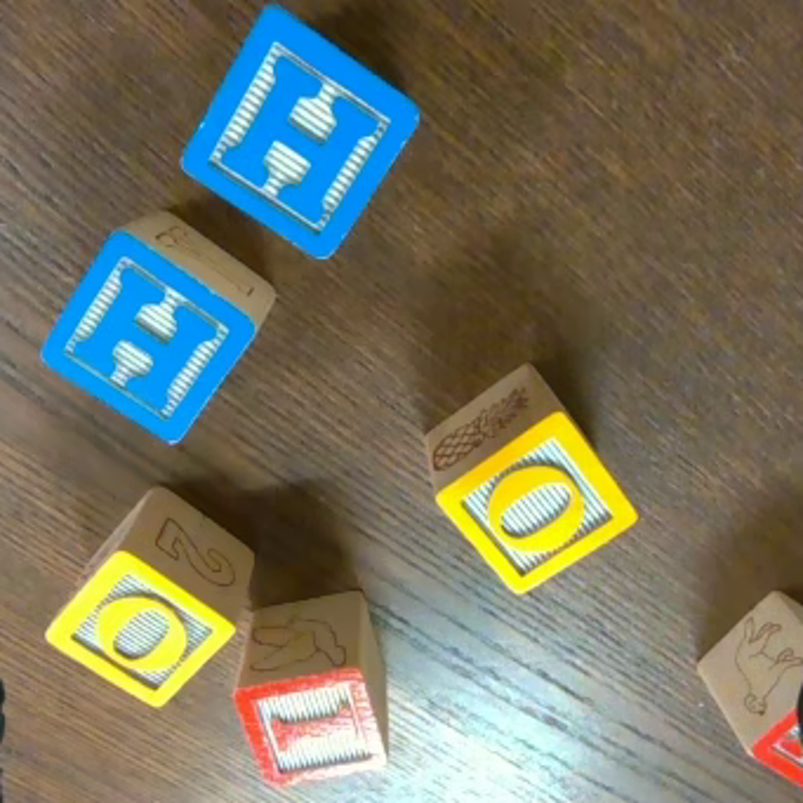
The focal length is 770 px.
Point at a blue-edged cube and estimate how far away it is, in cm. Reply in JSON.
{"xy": [170, 304], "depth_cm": 13.6}
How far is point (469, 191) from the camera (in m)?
0.158
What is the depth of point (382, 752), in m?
0.176
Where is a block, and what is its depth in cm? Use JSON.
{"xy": [307, 128], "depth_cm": 12.5}
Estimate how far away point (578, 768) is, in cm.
21.6
